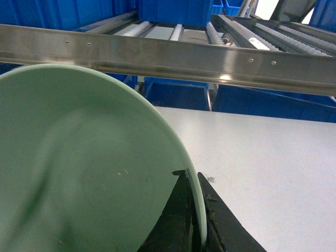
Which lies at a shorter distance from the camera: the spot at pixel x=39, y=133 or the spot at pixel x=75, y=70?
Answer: spot at pixel x=75, y=70
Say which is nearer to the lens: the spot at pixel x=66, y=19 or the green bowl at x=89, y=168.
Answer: green bowl at x=89, y=168
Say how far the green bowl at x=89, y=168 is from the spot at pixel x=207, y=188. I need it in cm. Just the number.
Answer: 7.3
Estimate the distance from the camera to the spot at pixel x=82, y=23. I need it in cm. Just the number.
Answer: 65.3
